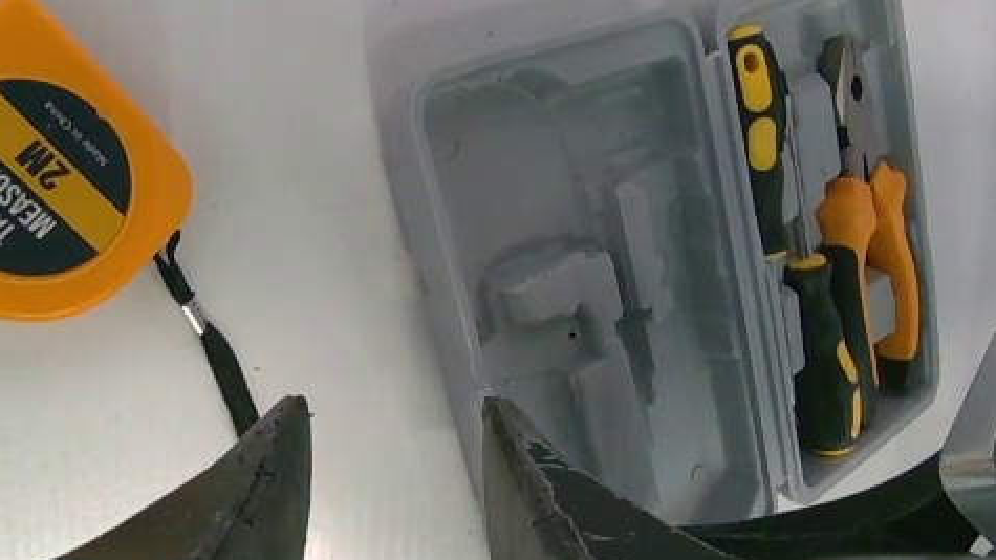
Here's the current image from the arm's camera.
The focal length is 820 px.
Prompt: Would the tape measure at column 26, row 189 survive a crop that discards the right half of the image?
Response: yes

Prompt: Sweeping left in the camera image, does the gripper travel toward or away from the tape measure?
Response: toward

